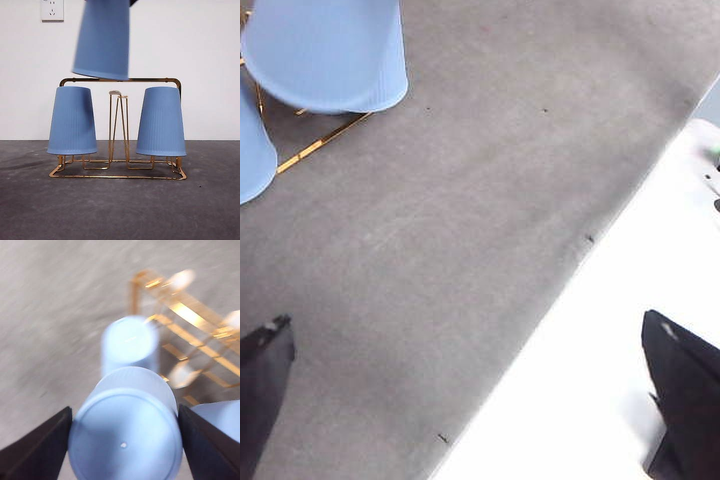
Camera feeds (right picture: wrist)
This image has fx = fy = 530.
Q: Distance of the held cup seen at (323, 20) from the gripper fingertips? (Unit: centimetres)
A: approx. 28.2 centimetres
